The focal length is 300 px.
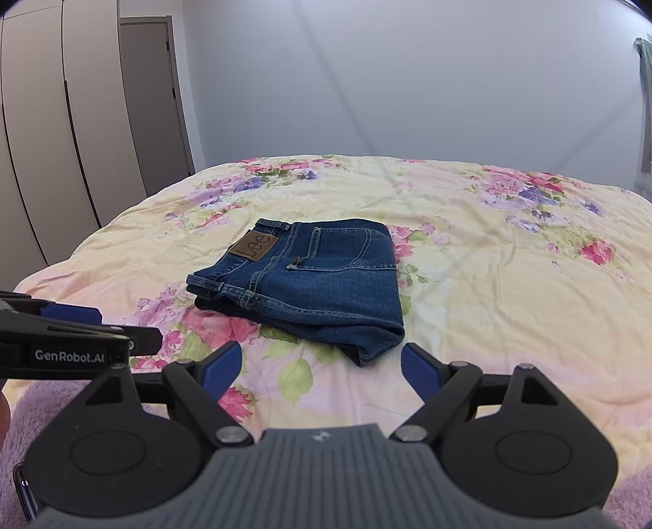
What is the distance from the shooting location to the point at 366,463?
4.8cm

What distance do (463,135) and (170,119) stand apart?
2518 millimetres

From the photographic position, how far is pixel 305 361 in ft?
0.995

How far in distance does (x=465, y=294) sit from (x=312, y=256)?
0.222 m

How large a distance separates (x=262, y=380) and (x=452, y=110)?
2003mm

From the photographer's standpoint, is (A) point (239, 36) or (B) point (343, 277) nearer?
(B) point (343, 277)

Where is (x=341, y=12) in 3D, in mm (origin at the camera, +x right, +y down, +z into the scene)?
(137, -1855, 1572)

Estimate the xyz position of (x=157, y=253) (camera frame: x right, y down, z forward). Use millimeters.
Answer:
(-319, -40, 530)

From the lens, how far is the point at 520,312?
32.8 centimetres

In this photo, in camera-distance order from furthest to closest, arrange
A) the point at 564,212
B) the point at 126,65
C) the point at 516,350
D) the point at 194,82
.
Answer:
1. the point at 194,82
2. the point at 126,65
3. the point at 564,212
4. the point at 516,350

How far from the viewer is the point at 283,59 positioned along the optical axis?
1.959m

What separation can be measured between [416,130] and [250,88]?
1.449m

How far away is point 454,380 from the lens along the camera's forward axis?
3.16 inches

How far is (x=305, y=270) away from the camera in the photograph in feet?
1.236

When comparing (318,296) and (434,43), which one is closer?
(318,296)

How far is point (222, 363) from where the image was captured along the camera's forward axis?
4.38 inches

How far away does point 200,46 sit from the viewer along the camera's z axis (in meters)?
2.130
